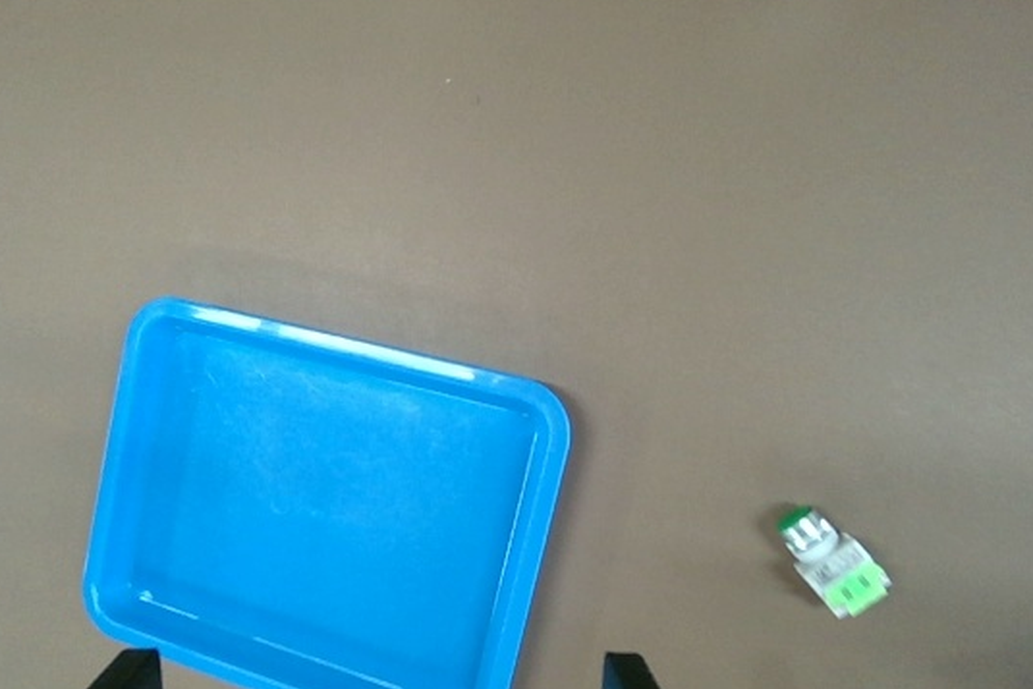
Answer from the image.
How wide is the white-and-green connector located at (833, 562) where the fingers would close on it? ~3.7 cm
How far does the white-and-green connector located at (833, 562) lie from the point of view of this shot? ~43.6 cm
